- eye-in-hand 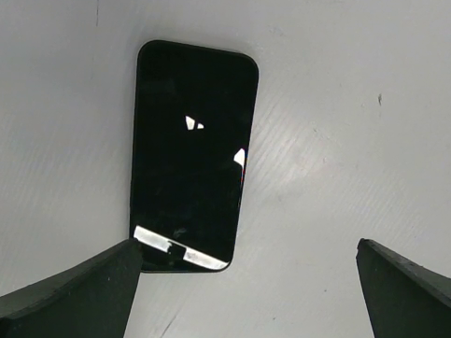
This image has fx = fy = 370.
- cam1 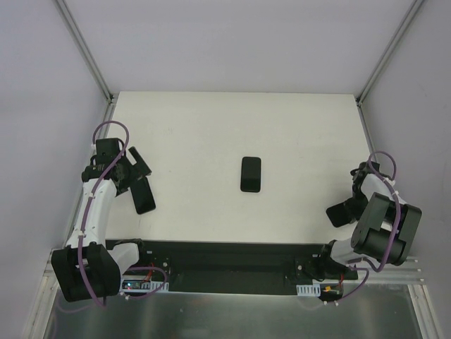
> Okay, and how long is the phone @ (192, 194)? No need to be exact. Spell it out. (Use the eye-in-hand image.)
One hundred forty-five millimetres
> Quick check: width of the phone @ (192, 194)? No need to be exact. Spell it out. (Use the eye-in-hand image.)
Seventy millimetres
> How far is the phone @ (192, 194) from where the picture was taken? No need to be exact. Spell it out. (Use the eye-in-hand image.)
Two hundred thirty-six millimetres
